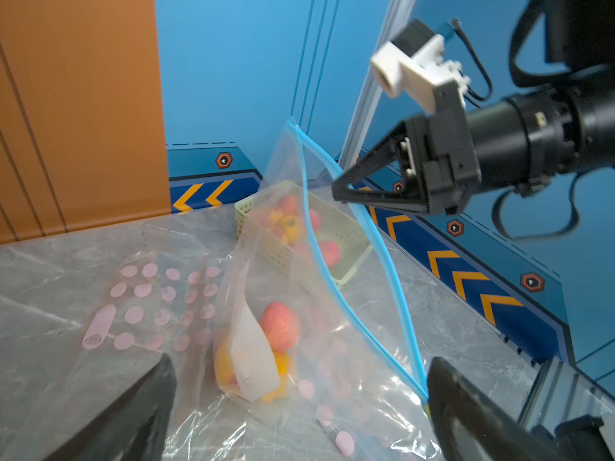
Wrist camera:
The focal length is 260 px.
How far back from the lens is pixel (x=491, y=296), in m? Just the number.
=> 0.679
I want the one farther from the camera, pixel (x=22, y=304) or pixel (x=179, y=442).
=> pixel (x=22, y=304)
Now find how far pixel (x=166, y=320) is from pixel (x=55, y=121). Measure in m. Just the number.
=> 0.365
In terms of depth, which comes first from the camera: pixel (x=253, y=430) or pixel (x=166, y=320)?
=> pixel (x=253, y=430)
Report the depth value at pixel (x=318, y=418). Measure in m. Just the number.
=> 0.384
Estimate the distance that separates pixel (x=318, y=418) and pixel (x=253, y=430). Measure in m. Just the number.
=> 0.094
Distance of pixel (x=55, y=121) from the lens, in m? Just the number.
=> 0.426
